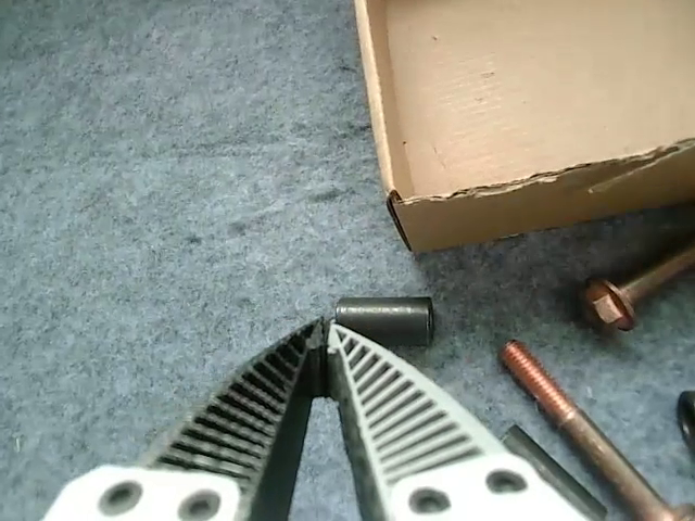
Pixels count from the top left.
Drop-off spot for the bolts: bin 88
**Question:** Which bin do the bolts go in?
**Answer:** Bin 88.

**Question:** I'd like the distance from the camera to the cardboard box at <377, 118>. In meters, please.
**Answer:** Approx. 0.154 m.

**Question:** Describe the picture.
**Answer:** A gripper with ribbed fingers points at a short dark cylinder on a grey fuzzy surface, with an open cardboard box and copper-coloured bolts to the right.

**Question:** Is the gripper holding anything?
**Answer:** No, its fingers are closed with nothing between them, though the tips are at or near a short dark cylinder.

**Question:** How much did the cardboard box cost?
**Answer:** Can't tell from the photo.

